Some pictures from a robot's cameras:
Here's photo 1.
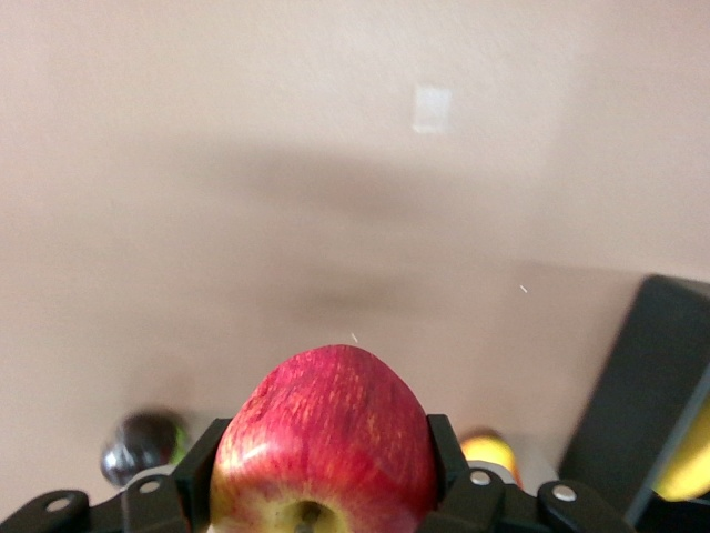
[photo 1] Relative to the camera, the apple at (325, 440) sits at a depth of 11.4cm.
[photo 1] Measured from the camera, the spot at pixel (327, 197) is 32.6cm away.
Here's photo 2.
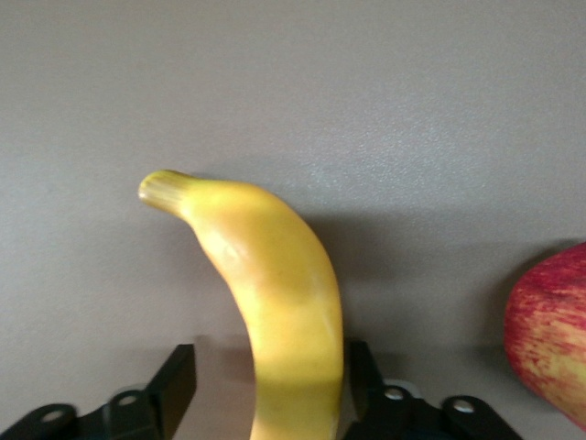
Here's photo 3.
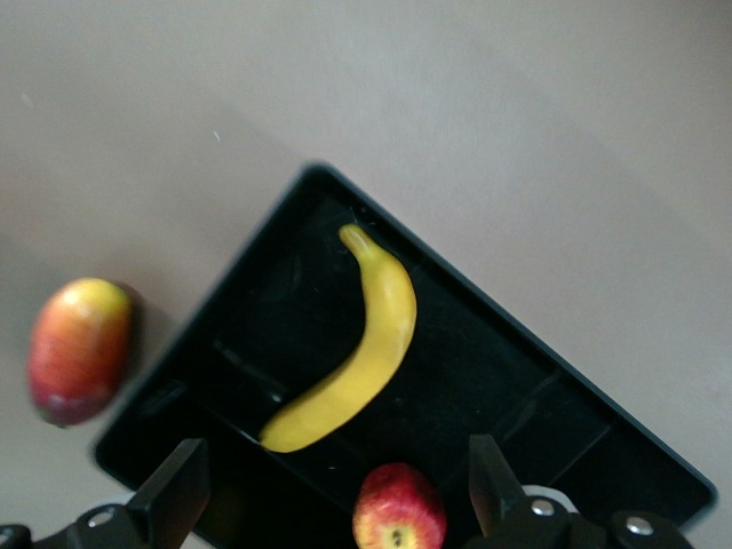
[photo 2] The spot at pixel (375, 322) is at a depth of 15.1cm.
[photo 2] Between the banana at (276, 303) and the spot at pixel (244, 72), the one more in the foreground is the banana at (276, 303).
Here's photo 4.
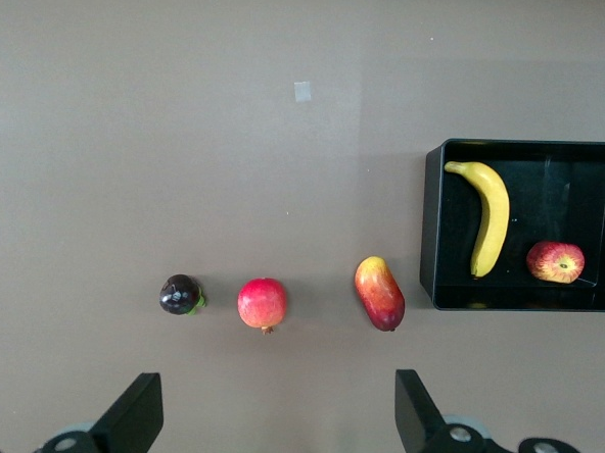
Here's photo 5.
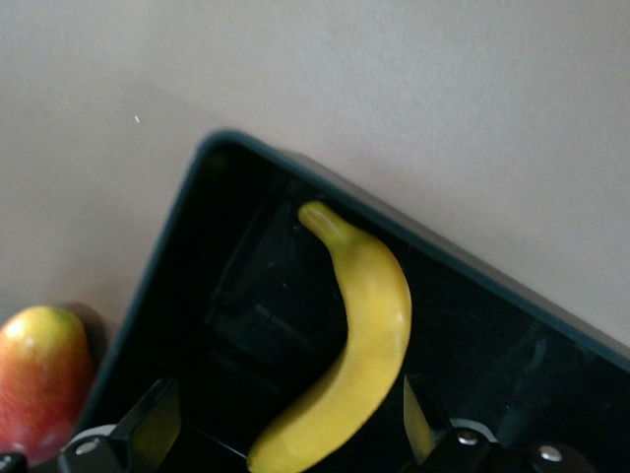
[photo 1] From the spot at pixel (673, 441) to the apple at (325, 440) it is 28.1cm.
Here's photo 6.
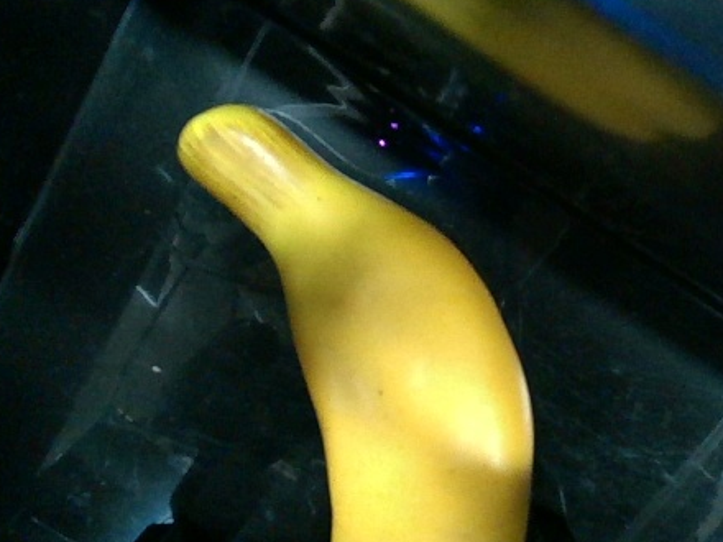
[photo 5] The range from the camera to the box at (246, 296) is 25.5cm.
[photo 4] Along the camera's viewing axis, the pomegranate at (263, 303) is 59.6cm out.
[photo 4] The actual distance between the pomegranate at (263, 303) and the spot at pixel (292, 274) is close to 8.1cm.
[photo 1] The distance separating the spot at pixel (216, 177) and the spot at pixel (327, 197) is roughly 8.4cm.
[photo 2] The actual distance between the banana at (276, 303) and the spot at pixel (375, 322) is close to 5.4cm.
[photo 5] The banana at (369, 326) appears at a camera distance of 20.9cm.
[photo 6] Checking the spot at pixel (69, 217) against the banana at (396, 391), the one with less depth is the banana at (396, 391).
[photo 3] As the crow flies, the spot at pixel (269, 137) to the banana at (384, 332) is 16.8cm.
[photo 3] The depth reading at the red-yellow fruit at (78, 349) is 31.8cm.
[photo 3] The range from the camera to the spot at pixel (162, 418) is 34.1cm.
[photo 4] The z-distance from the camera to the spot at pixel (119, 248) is 64.9cm.
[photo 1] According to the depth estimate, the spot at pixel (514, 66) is 29.1cm from the camera.
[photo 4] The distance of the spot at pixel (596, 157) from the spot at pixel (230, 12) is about 61.3cm.
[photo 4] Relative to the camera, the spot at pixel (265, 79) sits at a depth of 61.7cm.
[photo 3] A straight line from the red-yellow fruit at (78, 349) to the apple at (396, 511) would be 25.8cm long.
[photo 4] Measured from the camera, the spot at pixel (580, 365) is 67.5cm away.
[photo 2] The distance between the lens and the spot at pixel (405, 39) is 14.2cm.
